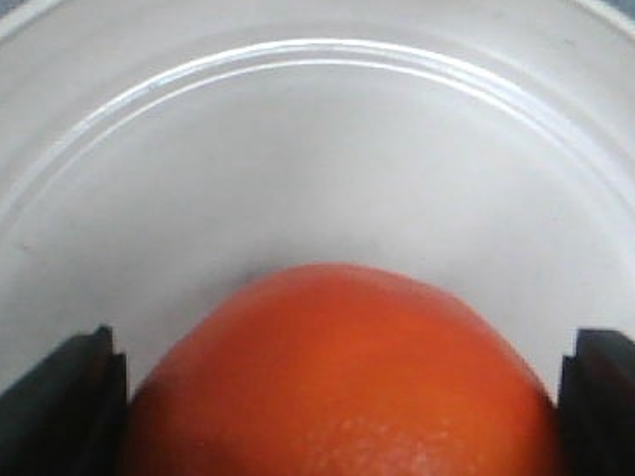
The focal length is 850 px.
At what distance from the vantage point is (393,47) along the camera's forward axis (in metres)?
0.190

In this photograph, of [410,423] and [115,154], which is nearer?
[410,423]

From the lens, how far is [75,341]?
0.109m

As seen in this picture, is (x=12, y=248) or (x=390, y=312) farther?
(x=12, y=248)

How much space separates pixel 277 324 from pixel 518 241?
0.320 feet

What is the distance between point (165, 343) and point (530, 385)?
88 mm

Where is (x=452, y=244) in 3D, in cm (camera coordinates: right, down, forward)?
(3.1, 0.2, 19.1)

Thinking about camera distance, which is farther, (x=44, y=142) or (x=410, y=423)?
(x=44, y=142)

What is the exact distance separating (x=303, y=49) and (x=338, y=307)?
0.301 feet

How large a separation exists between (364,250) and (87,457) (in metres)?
0.095

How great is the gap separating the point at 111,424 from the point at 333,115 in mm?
102

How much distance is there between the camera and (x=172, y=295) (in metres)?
0.180

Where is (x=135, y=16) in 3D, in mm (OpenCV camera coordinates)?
(-37, -45, 172)

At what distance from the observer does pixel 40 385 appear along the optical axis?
0.321 ft

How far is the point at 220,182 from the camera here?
0.188 meters

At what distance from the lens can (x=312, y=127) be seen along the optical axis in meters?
0.193

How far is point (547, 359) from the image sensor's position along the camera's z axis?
0.186 meters

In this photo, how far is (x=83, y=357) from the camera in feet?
0.343

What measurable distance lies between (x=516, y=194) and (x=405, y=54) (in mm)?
41

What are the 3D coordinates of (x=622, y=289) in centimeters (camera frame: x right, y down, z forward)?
(6.9, 1.2, 19.2)

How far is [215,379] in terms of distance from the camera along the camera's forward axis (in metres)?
0.107
